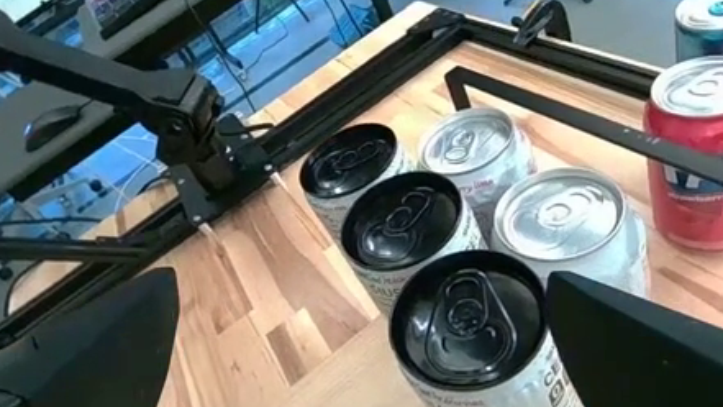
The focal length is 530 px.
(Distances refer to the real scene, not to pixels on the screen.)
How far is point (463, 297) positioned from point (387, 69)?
579mm

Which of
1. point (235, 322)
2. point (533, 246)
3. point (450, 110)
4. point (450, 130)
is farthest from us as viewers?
point (450, 110)

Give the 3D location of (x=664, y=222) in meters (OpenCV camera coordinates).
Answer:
(0.208, 0.013, 0.378)

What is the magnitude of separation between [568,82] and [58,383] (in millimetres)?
582

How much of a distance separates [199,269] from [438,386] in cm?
48.3

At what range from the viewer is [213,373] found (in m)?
0.480

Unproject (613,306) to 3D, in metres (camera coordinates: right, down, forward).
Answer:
(0.041, 0.017, 0.089)

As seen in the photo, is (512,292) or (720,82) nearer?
(512,292)

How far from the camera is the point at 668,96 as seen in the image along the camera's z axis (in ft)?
1.070

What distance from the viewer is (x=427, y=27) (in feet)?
2.425

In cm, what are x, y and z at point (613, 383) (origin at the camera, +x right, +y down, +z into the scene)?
(4.1, 2.9, 8.9)

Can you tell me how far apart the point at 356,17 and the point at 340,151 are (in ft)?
9.543

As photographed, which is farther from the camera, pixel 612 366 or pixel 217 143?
pixel 217 143

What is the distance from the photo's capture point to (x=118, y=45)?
0.925 metres

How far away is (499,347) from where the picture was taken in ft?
0.553

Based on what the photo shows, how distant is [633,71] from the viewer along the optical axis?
1.697 ft

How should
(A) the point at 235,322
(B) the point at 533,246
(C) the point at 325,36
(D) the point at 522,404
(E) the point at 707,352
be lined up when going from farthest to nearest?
(C) the point at 325,36
(A) the point at 235,322
(B) the point at 533,246
(D) the point at 522,404
(E) the point at 707,352

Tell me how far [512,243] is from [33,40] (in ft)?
1.899

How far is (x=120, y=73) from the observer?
575 millimetres

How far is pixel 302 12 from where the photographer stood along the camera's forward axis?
336.4 centimetres

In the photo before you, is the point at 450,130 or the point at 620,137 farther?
the point at 450,130

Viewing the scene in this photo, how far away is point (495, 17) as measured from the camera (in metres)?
2.493

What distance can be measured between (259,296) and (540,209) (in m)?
0.350
